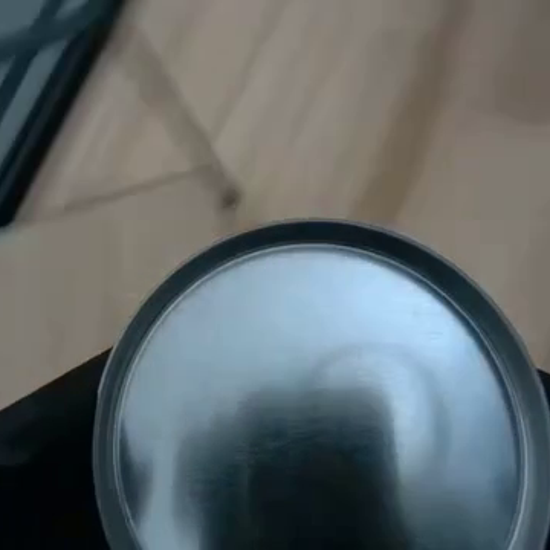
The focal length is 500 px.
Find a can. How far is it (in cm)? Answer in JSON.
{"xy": [321, 388], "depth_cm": 8.4}
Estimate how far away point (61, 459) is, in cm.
6.6
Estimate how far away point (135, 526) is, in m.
0.077
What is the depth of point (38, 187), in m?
0.392
